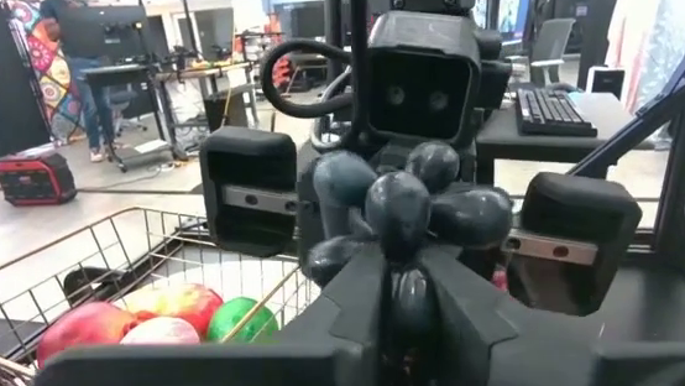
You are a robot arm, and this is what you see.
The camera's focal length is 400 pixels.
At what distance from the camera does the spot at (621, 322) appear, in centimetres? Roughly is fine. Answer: About 41 centimetres
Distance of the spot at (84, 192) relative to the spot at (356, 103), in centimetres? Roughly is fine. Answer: About 404 centimetres
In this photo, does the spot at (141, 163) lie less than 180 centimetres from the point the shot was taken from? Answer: No
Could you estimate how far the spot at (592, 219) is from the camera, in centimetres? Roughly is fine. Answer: About 15 centimetres
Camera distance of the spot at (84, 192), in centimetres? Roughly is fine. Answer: About 355 centimetres
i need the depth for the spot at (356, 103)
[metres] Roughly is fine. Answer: About 0.17 metres
